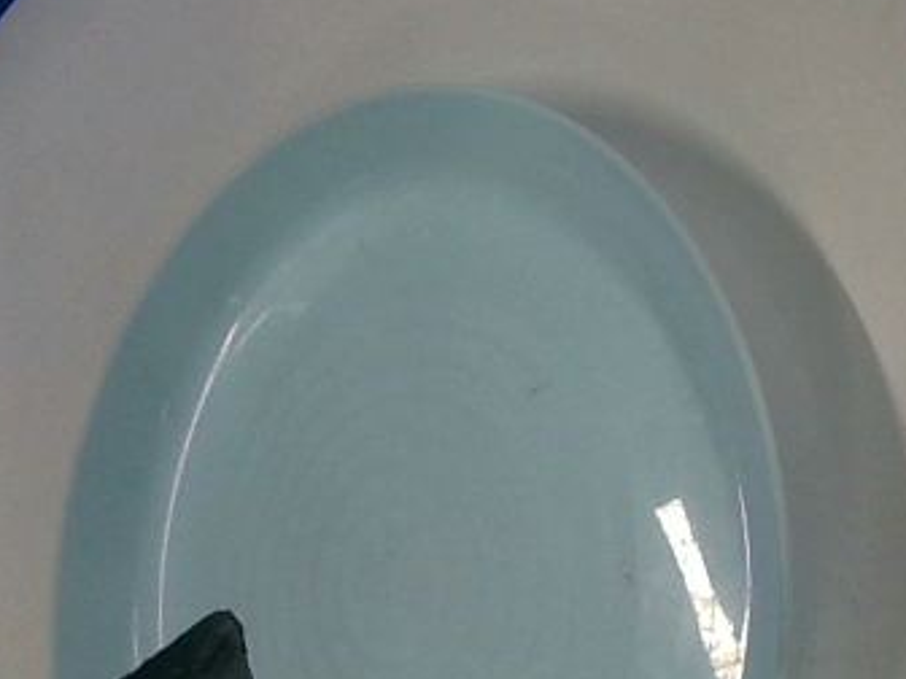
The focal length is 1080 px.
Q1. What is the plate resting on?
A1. The plate is on a plain, light-coloured surface.

Q2. Robot self-check: advance 3.6 centimetres in gripper direction; still short of the blue tray near 430,553? (yes/no)
A2. Yes.

Q3. To grab the blue tray near 430,553, do I steer left or right?
A3. left

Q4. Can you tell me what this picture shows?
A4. A glossy, pale blue dish sits on a plain light-coloured surface, with a dark object poking in at the bottom edge.

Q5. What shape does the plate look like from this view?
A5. Oval, with a curved rim

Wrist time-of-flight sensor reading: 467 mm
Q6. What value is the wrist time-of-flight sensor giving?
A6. The wrist time-of-flight sensor reads 467 mm.

